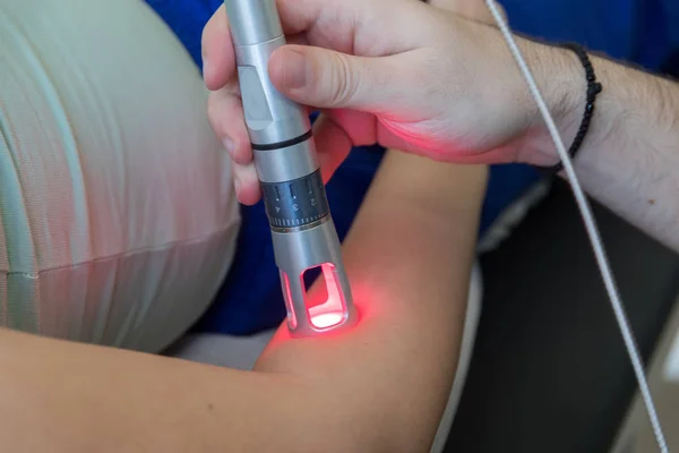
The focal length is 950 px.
The distance from the black beaded bracelet at (589, 105) to the surface at (407, 223) is 0.11 m.
The depth at the black beaded bracelet is 0.47 m.
The distance of the surface at (656, 41) from the surface at (613, 345) is about 0.21 m.
The surface at (544, 20) sits 0.59 m from the camera.
Of the surface at (613, 345) and the surface at (407, 223), the shallower in depth is the surface at (407, 223).
In camera coordinates, the surface at (656, 41) has a depth of 0.65 m.
